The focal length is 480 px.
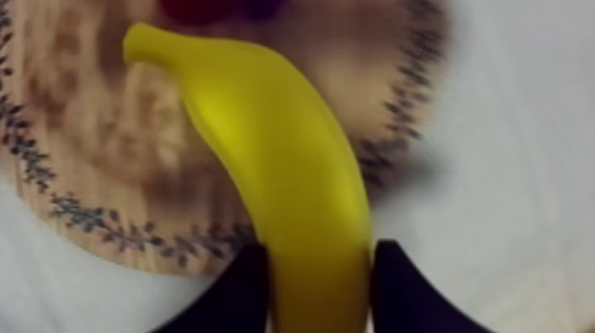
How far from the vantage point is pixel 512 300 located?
0.995 feet

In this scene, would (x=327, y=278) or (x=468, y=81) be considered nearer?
(x=327, y=278)

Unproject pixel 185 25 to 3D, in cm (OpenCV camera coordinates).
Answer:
(-6.6, -8.2, 26.3)

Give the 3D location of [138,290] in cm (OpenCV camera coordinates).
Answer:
(-10.1, 7.8, 28.2)

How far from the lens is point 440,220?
0.293 meters

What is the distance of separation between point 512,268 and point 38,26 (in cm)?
35.3

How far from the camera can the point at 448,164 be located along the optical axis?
0.289m

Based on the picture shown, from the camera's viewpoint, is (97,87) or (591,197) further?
(591,197)

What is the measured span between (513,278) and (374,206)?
117mm

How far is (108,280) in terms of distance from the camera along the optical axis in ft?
0.919

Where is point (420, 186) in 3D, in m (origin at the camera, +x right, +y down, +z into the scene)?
(0.076, 0.013, 0.289)

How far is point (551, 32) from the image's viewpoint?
0.937ft

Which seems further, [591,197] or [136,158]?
[591,197]

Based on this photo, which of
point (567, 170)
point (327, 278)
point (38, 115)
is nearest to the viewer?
point (327, 278)

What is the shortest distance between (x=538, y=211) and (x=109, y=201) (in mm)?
280

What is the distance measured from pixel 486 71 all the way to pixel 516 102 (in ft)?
0.097

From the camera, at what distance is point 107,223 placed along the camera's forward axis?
0.270 meters

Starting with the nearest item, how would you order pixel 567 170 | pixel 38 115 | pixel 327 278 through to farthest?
pixel 327 278
pixel 38 115
pixel 567 170

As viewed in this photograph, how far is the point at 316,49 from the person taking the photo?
0.273m

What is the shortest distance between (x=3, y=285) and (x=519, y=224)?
0.358 metres

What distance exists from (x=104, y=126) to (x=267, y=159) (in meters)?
0.187

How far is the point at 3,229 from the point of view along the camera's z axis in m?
0.272

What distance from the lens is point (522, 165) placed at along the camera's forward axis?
11.56 inches
